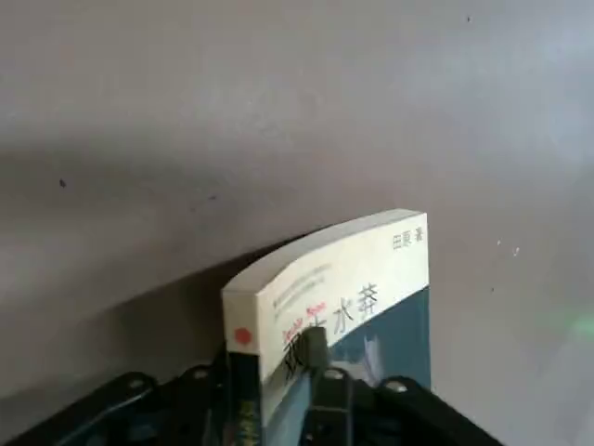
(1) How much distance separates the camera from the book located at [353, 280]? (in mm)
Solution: 166 mm from the camera.
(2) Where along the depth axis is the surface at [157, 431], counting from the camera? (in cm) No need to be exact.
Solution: The surface at [157, 431] sits about 8 cm away.
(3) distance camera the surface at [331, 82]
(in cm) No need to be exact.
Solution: Approximately 20 cm.
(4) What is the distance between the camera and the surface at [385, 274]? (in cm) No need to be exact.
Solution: Depth: 19 cm.
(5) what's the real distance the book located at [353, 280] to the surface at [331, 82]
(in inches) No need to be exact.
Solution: Straight line: 4 in.
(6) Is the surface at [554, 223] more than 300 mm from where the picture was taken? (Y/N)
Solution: Y
